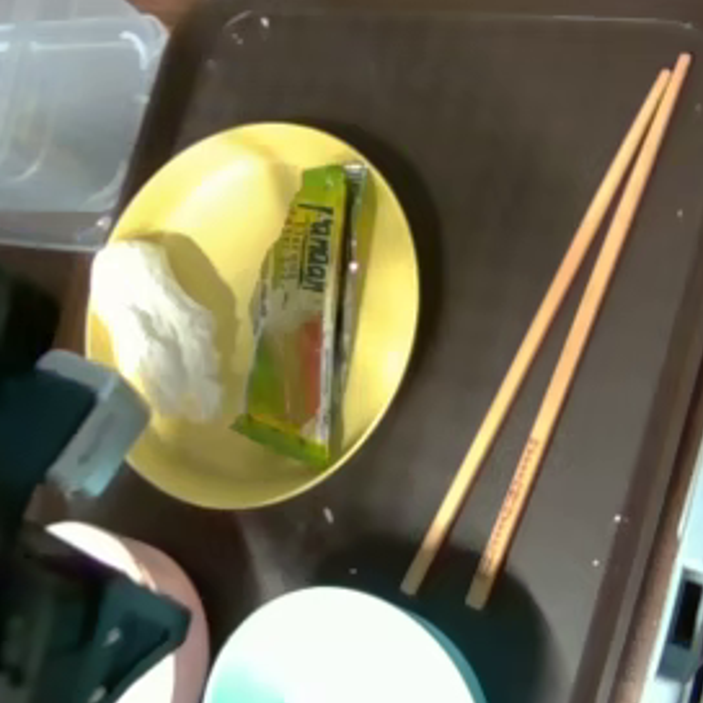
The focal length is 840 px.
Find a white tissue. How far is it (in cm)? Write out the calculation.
Position in the image: (161, 326)
Edges: (98, 256), (218, 409)
Apparent size = sqrt((218 - 98)^2 + (409 - 256)^2) = 194 px
True size ≈ 10.0 cm
Distance from the camera = focal length * true size / apparent size = 840 * 10.0 / 194 = 43.3 cm
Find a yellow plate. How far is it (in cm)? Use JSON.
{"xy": [208, 208], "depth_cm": 43.7}
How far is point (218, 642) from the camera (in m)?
0.397
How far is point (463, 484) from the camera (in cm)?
35.0
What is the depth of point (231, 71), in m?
0.449
